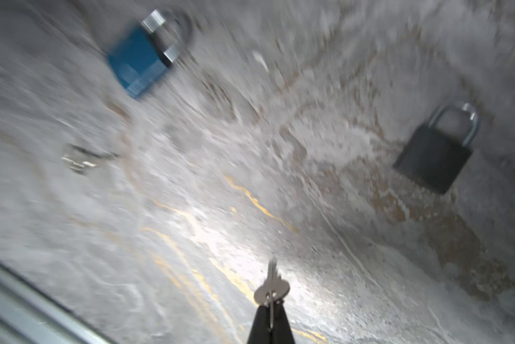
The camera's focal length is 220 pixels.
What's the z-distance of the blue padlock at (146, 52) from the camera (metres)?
~0.152 metres

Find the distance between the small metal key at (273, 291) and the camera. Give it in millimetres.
~97 millimetres

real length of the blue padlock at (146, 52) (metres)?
~0.066 metres

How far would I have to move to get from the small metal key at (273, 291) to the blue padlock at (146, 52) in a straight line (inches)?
~6.5 inches

